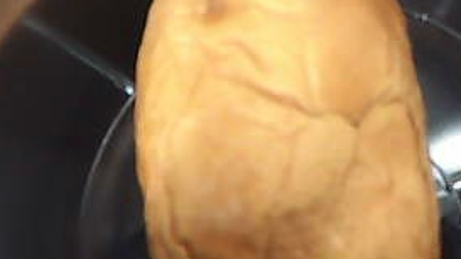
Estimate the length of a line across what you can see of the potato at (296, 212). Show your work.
Real span ~ 4.0 cm
Opposite edges: (146, 223), (437, 202)
Apparent span = sqrt((437 - 146)**2 + (223 - 202)**2) = 292 px
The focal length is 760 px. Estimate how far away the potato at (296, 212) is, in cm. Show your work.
Depth = focal length * real span / apparent span = 760 * 4.0 / 292 = 10.4 cm
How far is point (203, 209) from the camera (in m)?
0.100
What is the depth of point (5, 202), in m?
0.141
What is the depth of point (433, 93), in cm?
17.1
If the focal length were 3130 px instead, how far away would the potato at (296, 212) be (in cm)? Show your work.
Depth = focal length * real span / apparent span = 3130 * 4.0 / 292 = 42.9 cm
